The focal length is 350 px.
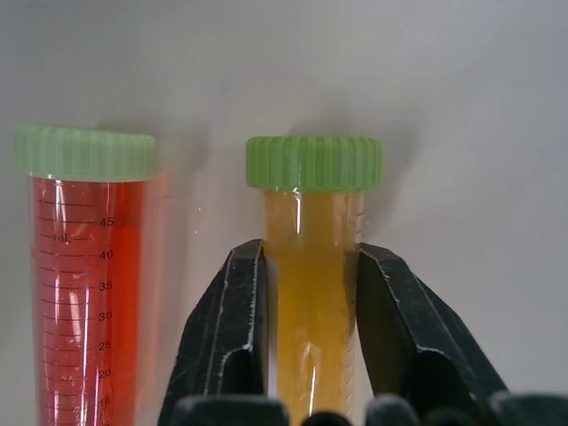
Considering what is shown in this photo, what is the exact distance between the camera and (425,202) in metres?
0.110

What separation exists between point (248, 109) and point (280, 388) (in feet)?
0.272

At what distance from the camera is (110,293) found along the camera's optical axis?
105mm

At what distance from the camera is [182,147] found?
11.5cm

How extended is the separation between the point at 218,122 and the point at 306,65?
32mm

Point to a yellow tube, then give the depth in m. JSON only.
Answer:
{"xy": [311, 311], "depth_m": 0.087}

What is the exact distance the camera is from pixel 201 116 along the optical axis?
112 mm

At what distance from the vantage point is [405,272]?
78 mm

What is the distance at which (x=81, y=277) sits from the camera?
100 mm

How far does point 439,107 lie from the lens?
0.105m

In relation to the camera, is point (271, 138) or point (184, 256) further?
point (184, 256)

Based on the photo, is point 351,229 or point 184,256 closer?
point 351,229

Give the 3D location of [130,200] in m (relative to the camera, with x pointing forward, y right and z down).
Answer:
(0.104, -0.044, -0.004)

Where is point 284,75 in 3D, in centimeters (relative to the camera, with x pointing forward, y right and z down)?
(10.7, 0.2, -4.2)

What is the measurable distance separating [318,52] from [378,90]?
2.1cm

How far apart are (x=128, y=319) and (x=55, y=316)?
0.80 inches

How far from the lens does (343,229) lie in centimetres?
8.5

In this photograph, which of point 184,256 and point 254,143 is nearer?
point 254,143
